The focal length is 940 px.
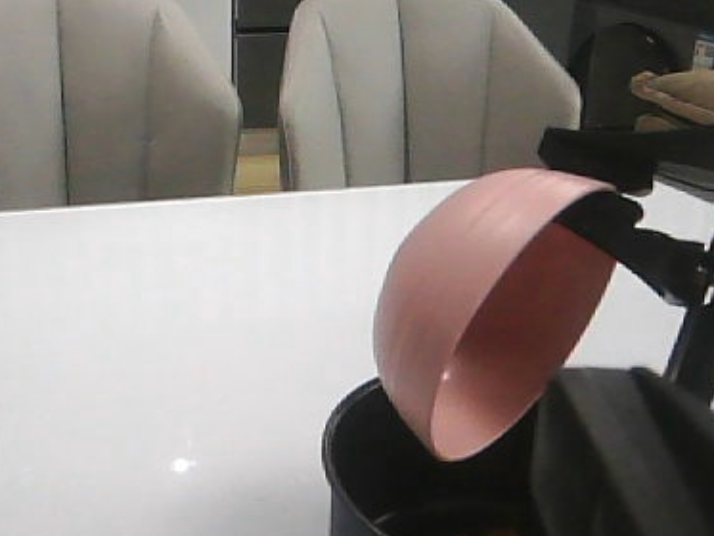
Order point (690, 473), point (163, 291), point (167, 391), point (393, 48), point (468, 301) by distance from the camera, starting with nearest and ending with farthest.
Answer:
1. point (690, 473)
2. point (468, 301)
3. point (167, 391)
4. point (163, 291)
5. point (393, 48)

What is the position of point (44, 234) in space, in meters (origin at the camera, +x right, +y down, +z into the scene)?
(-0.285, -0.030, 0.841)

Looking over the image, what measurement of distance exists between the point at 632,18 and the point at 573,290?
1791 mm

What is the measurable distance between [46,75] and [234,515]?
35.73 inches

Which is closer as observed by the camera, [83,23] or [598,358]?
[598,358]

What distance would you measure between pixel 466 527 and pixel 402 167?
3.097 ft

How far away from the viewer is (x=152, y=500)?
522 mm

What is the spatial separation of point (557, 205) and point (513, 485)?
0.22 metres

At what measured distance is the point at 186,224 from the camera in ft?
2.89

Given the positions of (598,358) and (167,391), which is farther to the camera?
(598,358)

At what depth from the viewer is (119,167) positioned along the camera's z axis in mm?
1287

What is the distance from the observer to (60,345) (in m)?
0.67

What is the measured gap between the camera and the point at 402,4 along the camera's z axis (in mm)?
1396

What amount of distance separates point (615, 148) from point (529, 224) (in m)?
0.06

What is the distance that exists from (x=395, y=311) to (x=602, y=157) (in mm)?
103

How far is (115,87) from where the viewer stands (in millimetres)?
1265

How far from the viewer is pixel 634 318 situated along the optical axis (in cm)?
75.9

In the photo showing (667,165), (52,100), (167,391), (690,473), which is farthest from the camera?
(52,100)

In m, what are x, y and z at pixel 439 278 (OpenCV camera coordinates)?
(0.031, 0.004, 0.361)

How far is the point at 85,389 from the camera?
2.022ft

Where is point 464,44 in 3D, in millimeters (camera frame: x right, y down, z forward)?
(157, -329, 1394)

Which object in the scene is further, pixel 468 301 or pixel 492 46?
pixel 492 46

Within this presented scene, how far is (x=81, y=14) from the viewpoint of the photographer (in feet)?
4.12
